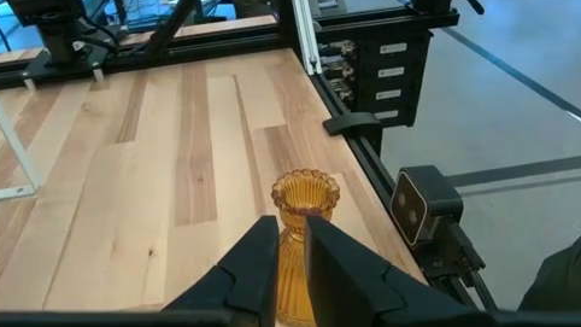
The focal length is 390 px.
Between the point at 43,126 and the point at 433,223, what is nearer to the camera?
the point at 433,223

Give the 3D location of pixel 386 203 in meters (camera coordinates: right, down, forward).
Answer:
(0.088, 0.037, 0.373)

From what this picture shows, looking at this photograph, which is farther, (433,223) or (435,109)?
(435,109)

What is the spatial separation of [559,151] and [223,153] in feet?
6.85

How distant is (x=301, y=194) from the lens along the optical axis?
24.5 centimetres

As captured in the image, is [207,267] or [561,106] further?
[561,106]

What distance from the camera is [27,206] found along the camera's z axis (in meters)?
0.39

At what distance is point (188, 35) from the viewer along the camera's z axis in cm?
72.1

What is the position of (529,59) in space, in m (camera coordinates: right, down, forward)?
(1.667, -0.725, 2.874)

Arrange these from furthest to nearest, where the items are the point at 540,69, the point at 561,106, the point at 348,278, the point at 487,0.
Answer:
1. the point at 487,0
2. the point at 540,69
3. the point at 561,106
4. the point at 348,278

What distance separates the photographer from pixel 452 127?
2.23m

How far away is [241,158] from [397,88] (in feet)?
1.52

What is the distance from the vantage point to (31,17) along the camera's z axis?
0.58 meters

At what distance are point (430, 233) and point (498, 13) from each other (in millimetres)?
4076

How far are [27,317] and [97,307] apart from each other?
0.30m

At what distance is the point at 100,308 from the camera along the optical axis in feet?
0.95

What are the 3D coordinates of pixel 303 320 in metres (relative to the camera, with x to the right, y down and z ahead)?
(0.008, 0.109, 0.271)

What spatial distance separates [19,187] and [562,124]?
8.223 ft

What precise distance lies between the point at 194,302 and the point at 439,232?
26.9 cm

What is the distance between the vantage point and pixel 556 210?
1689 millimetres

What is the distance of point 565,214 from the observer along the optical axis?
166.8 cm

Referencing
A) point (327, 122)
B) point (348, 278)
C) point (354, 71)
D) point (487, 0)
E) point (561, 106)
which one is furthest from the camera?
point (487, 0)

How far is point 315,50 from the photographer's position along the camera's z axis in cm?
62.6
